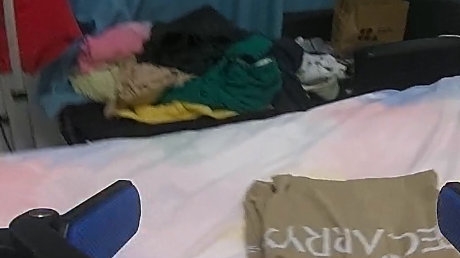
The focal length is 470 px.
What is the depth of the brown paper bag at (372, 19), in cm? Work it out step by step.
Physical size ≈ 31.0 cm
Edge pixels: (333, 19), (406, 20)
Size in pixels = √((406 − 333)² + (20 − 19)²) = 73 px
Depth = focal length × physical size / size in pixels = 470 × 31.0 / 73 = 199.6 cm
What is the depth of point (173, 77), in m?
1.414
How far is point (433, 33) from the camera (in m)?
1.860
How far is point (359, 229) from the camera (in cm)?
53.0
